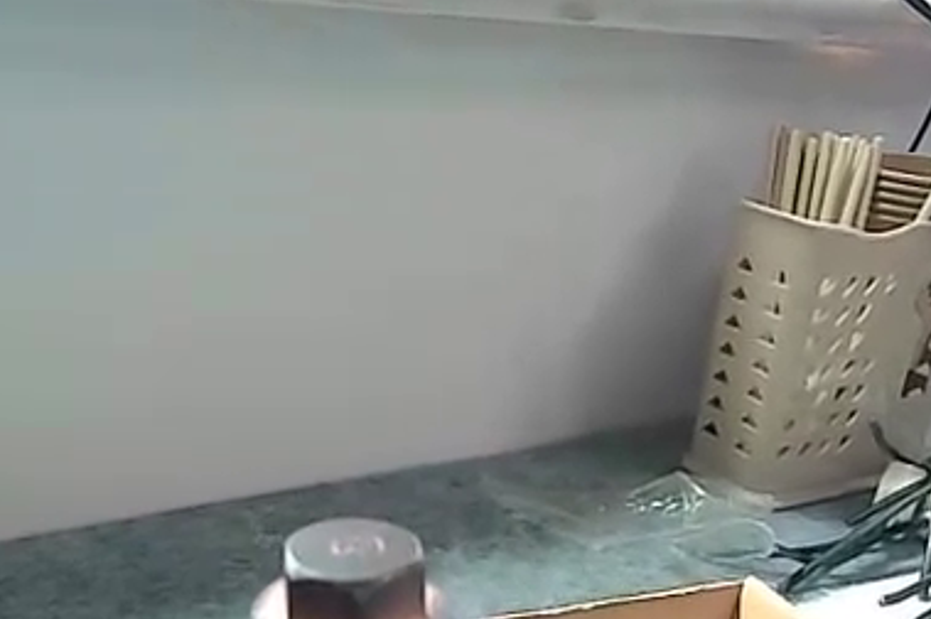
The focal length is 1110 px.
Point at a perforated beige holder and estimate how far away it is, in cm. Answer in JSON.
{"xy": [838, 320], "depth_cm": 58.4}
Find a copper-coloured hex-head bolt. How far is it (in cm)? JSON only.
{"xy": [352, 603], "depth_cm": 11.9}
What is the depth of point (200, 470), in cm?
55.3
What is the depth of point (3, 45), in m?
0.431
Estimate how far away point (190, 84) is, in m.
0.473
